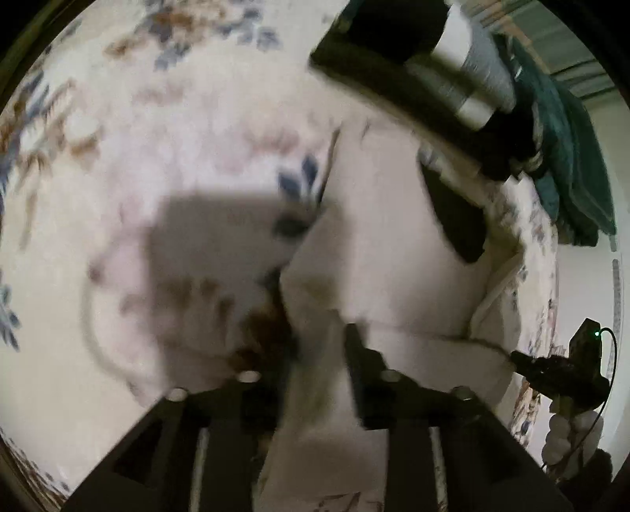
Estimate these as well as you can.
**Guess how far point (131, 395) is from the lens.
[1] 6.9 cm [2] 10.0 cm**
[2]

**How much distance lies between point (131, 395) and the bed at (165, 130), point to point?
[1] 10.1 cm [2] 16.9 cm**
[2]

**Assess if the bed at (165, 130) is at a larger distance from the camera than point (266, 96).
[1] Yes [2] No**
[2]

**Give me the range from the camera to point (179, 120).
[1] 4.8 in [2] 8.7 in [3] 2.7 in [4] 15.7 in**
[1]

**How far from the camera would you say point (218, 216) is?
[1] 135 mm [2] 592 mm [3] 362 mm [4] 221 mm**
[1]

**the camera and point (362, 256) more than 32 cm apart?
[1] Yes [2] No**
[2]

